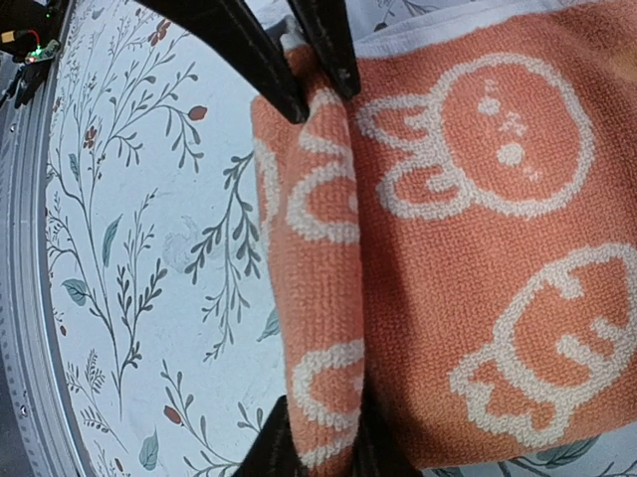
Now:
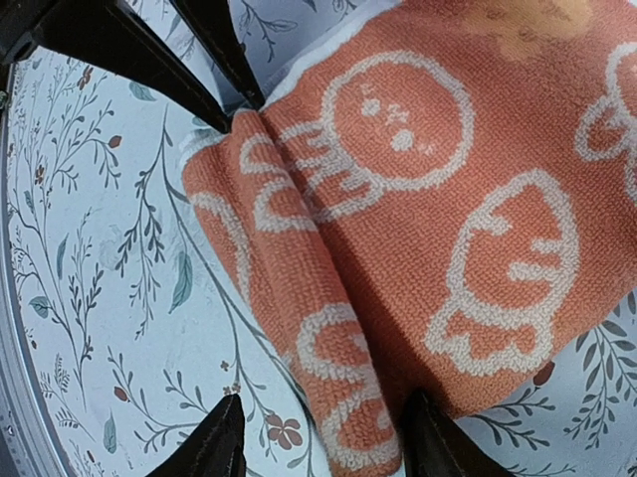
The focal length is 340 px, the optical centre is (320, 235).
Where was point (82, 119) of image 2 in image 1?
[152, 80]
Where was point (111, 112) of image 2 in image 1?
[194, 77]
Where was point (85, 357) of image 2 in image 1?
[129, 363]
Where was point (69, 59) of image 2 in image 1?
[138, 10]
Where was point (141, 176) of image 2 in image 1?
[234, 162]
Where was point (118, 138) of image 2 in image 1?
[203, 110]
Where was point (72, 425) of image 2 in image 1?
[100, 428]
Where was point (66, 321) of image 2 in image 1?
[108, 316]
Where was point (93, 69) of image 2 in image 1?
[169, 23]
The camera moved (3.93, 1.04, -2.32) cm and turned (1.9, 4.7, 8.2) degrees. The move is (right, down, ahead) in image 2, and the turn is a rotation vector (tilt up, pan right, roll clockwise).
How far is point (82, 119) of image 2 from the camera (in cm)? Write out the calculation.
In image 1: (152, 80)
Lens distortion: too large to triangulate
Depth: about 17.2 cm
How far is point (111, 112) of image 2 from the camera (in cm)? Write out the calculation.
In image 1: (194, 77)
Lens distortion: too large to triangulate
Depth: about 16.1 cm
